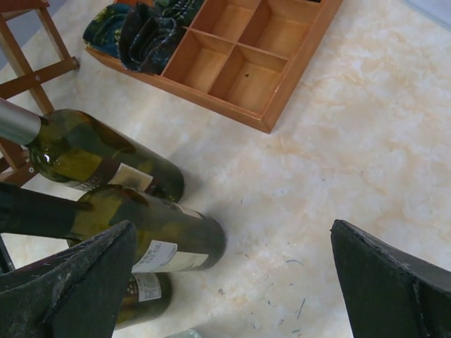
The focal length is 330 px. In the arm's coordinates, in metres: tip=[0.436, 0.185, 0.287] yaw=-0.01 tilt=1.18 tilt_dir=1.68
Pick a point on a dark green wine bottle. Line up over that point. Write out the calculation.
Dark green wine bottle: at (83, 154)
Going straight down, the gripper lands at: (299, 260)
Offset right in the image ≈ -0.176 m
Offset up in the image ≈ 0.090 m
Image right, in the arm's axes = (cos(yaw), sin(yaw)) = (cos(-0.01), sin(-0.01)) = (1.000, -0.010)
Image up, in the arm's axes = (-sin(yaw), cos(yaw)) = (0.010, 1.000)
Move = offset right * image right + offset up * image up = -0.176 * (1.000, -0.010) + 0.090 * (0.010, 1.000) = (-0.175, 0.092) m
Target = tip + move = (0.436, 0.185) + (-0.175, 0.092) = (0.261, 0.277) m
Length of the move = sqrt((-0.175)^2 + 0.092^2) = 0.198 m
Lined up already (within 0.02 m)? 0.198 >= 0.02, so no
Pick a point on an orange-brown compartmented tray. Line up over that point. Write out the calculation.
Orange-brown compartmented tray: at (236, 65)
Going straight down, the gripper lands at: (299, 260)
Offset right in the image ≈ -0.070 m
Offset up in the image ≈ 0.265 m
Image right, in the arm's axes = (cos(yaw), sin(yaw)) = (cos(-0.01), sin(-0.01)) = (1.000, -0.010)
Image up, in the arm's axes = (-sin(yaw), cos(yaw)) = (0.010, 1.000)
Move = offset right * image right + offset up * image up = -0.070 * (1.000, -0.010) + 0.265 * (0.010, 1.000) = (-0.067, 0.266) m
Target = tip + move = (0.436, 0.185) + (-0.067, 0.266) = (0.369, 0.451) m
Length of the move = sqrt((-0.067)^2 + 0.266^2) = 0.274 m
Lined up already (within 0.02 m)? 0.274 >= 0.02, so no
